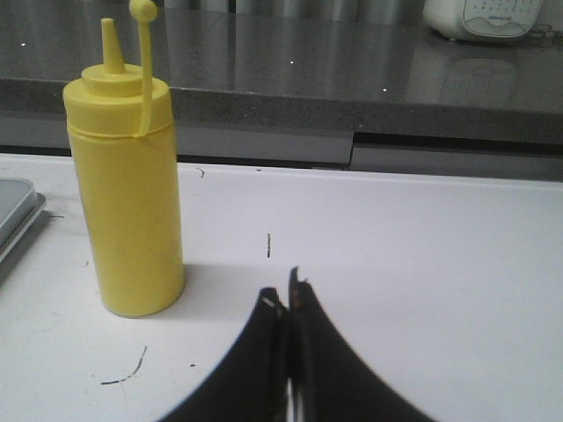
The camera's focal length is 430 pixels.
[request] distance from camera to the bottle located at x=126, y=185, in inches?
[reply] approximately 10.2 in
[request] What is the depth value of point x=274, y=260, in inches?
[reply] approximately 15.2 in
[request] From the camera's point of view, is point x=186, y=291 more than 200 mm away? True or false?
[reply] true
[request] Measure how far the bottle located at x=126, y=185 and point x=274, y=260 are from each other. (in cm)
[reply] approximately 16.5 cm
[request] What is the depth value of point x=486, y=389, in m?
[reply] approximately 0.286 m
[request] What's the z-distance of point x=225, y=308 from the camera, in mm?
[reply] approximately 332 mm
